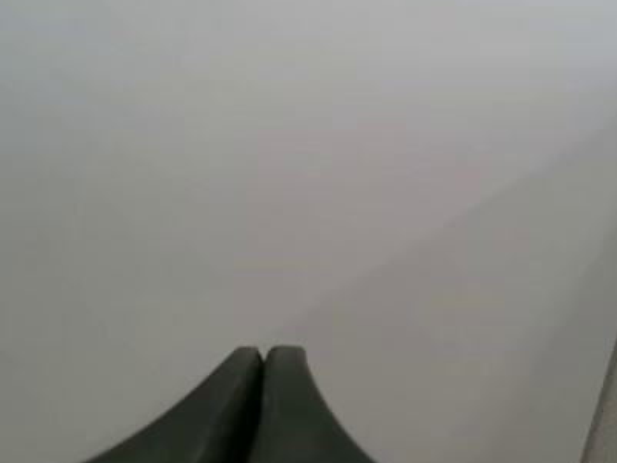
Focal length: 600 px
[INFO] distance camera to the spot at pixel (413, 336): 18.3 in
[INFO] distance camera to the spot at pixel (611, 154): 17.2 in
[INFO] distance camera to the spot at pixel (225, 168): 15.3 in
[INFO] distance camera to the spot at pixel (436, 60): 15.2 in
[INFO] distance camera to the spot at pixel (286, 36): 14.4 in
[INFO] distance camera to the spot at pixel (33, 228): 15.0 in
